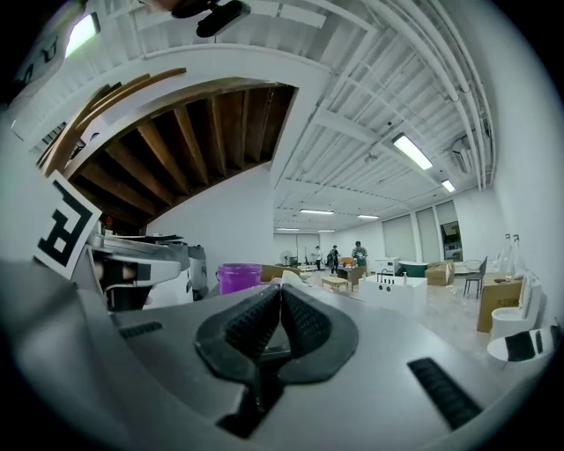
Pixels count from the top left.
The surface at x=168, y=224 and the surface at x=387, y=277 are 4.05 metres apart.
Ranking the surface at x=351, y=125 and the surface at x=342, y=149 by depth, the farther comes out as the surface at x=342, y=149.
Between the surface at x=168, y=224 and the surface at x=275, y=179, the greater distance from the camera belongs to the surface at x=275, y=179.
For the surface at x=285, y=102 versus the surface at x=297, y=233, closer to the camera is the surface at x=285, y=102.
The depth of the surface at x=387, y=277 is 2.31 metres.
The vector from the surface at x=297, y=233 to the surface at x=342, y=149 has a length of 3.92 metres.
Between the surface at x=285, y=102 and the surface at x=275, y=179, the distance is 1.33 metres.
